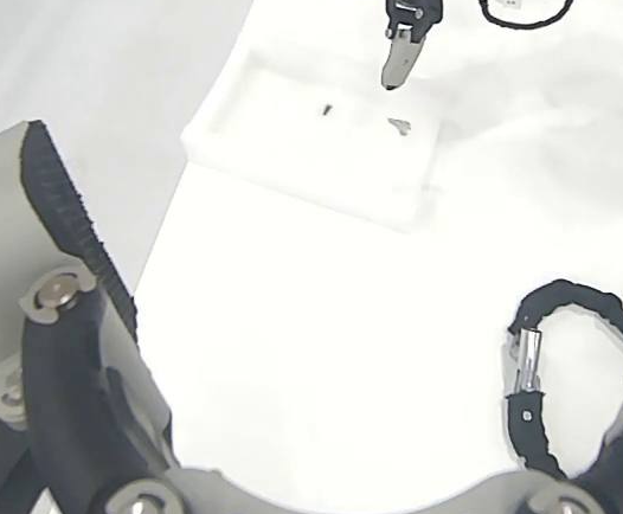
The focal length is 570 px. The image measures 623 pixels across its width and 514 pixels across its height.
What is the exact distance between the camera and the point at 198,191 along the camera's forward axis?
60.6 cm

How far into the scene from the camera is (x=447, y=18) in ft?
2.238

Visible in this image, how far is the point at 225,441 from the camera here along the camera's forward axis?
1.724 feet

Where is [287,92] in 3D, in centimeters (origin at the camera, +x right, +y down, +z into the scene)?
(-2.9, -18.5, 63.1)

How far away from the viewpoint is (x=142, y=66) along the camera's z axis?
141.6 centimetres

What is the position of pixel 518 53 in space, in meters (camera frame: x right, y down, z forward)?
(0.259, -0.251, 0.662)

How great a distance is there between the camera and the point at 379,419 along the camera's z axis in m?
0.529

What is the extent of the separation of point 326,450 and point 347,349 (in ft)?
0.283

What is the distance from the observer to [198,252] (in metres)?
0.584

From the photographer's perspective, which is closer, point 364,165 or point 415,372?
point 415,372

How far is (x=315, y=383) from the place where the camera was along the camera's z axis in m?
0.542

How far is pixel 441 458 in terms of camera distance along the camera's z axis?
0.518 metres

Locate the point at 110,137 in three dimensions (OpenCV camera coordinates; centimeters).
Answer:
(-47.3, -27.8, 134.3)

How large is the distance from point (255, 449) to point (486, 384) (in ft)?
0.697

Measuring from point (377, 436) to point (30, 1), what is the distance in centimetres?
153.9

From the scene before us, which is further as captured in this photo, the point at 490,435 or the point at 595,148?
the point at 595,148

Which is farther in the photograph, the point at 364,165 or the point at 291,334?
the point at 364,165

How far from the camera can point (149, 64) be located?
1.418 metres

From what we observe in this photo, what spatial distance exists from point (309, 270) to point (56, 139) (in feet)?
3.338

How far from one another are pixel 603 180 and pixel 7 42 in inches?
58.71

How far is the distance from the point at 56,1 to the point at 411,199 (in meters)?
1.373
